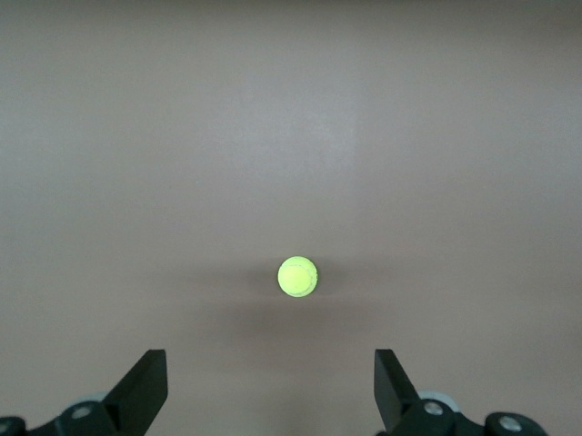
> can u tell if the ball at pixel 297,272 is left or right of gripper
right
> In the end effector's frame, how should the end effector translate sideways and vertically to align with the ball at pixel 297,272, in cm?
1.6 cm to the right, then 5.2 cm down
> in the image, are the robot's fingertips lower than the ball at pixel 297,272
yes
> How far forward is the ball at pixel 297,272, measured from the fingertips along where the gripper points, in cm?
39.3 cm
